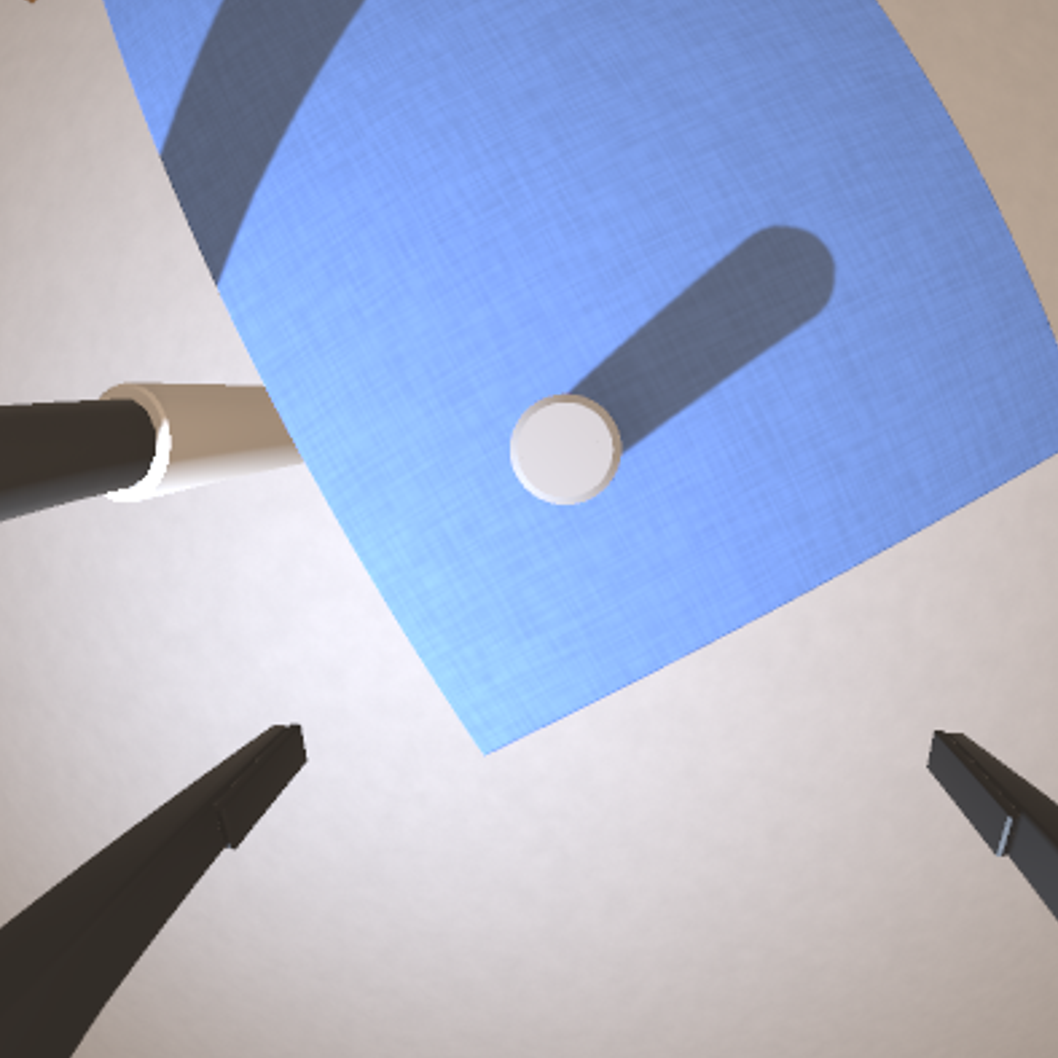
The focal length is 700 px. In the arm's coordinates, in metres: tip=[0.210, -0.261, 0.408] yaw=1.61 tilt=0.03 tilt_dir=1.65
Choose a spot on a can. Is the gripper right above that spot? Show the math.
Can: at (565, 449)
Spot straight below the gripper: (605, 491)
Gap right in the picture ≈ -0.020 m
Gap up in the picture ≈ 0.034 m
Picture right, in the arm's axes = (cos(yaw), sin(yaw)) = (cos(1.61), sin(1.61)) = (-0.039, 0.999)
Picture up, in the arm's axes = (-sin(yaw), cos(yaw)) = (-0.999, -0.039)
Move = gap right × picture right + gap up × picture up = -0.020 × (-0.039, 0.999) + 0.034 × (-0.999, -0.039) = (-0.033, -0.021) m
New position = tip + move = (0.210, -0.261) + (-0.033, -0.021) = (0.177, -0.282) m
Distance to move = √((-0.033)² + (-0.021)²) = 0.039 m
Lined up (within 0.02 m)? 0.039 ≥ 0.02, so no
